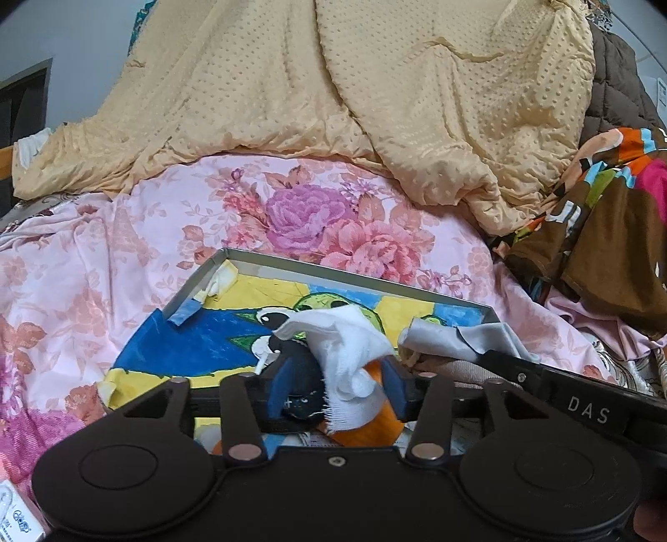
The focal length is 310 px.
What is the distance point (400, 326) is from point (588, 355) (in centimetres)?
23.5

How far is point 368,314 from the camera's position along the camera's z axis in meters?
0.349

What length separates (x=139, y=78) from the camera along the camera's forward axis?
21.63 inches

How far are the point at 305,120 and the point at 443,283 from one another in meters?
0.351

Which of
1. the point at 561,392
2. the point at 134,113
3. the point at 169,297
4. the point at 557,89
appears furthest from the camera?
the point at 134,113

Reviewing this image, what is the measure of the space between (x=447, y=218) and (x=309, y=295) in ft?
0.898

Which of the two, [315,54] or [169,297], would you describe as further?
[315,54]

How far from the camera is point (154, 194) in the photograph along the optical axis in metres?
0.403

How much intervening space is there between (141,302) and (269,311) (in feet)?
0.472

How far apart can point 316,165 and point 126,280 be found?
0.335 meters

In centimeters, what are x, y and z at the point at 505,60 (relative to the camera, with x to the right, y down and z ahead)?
(38.3, -51.8, 49.1)

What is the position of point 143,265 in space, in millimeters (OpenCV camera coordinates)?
(-235, -27, 325)

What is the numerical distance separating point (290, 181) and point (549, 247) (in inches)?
15.61

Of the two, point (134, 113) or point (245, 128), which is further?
point (134, 113)

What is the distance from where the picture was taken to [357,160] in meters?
0.491

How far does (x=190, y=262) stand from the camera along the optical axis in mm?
360

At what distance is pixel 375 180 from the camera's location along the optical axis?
1.584 feet

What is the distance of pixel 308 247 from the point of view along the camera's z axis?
0.429 m

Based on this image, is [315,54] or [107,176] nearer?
[107,176]

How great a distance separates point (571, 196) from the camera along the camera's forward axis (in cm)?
37.4

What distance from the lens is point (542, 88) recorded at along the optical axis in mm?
395

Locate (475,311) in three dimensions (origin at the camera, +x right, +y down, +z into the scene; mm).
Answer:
(174, 30, 365)

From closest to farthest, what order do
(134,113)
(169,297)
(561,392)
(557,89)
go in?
(561,392) < (169,297) < (557,89) < (134,113)
